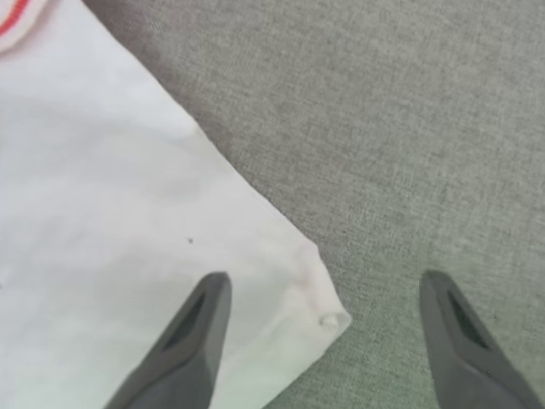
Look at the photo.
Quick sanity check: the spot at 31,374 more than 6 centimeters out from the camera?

Yes.

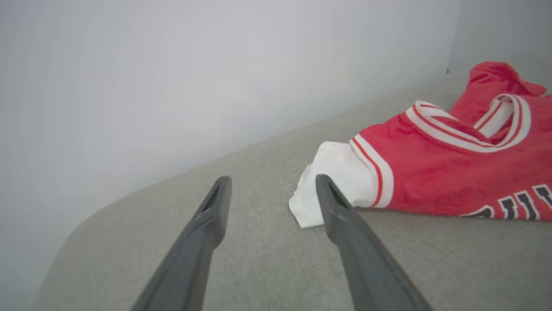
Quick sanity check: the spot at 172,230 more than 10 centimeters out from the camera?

Yes.

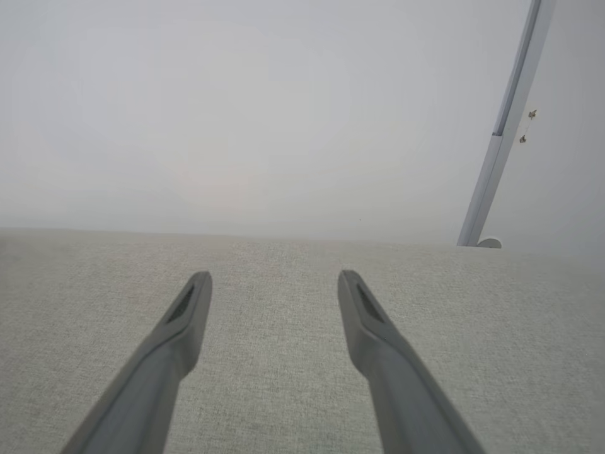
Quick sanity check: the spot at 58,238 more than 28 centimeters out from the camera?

Yes.

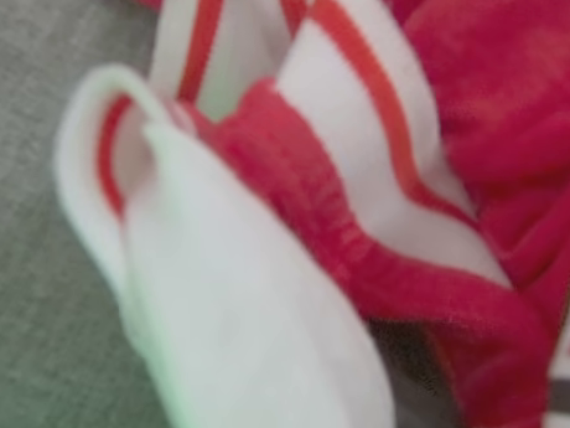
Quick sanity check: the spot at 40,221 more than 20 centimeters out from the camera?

No.

